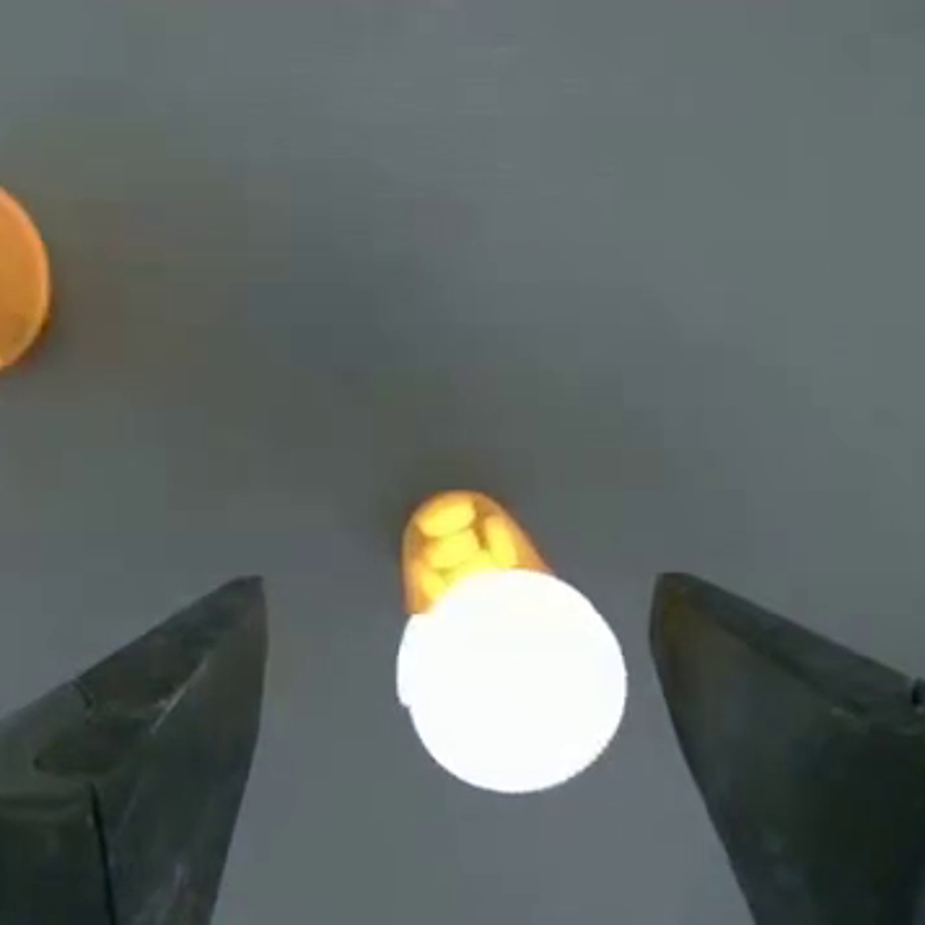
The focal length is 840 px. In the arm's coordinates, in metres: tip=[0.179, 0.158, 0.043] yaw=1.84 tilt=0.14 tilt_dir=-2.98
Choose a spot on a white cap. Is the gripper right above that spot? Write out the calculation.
White cap: pixel (509, 662)
Spot straight below the gripper: (457, 606)
Offset right in the image ≈ 0.004 m
Offset up in the image ≈ 0.000 m
Image right, in the arm's axes = (cos(yaw), sin(yaw)) = (cos(1.84), sin(1.84)) = (-0.266, 0.964)
Image up, in the arm's axes = (-sin(yaw), cos(yaw)) = (-0.964, -0.266)
Move = offset right × image right + offset up × image up = 0.004 × (-0.266, 0.964) + 0.000 × (-0.964, -0.266) = (-0.001, 0.004) m
Goal = tip + move = (0.179, 0.158) + (-0.001, 0.004) = (0.178, 0.162) m
Length of the move = √((-0.001)² + 0.004²) = 0.004 m
Lined up (within 0.02 m)? 0.004 < 0.02, so yes
